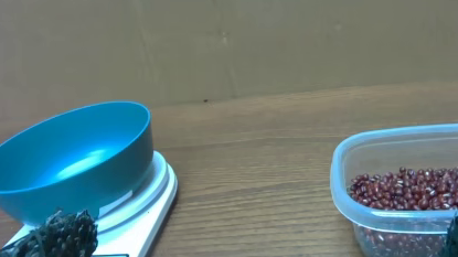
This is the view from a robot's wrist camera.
Along the gripper's pointing direction, how far is the fingertip plane from the white scale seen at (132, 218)? Give it in inches. Leave out the unit.
8.0
gap between jaw tips and the blue bowl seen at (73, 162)? Give it in inches. Leave out the unit.
16.3
Which way, and how far, should the hand shift sideways to be centered on the white scale? Give it in inches. Leave out the unit. Count right as positive.
-5.6
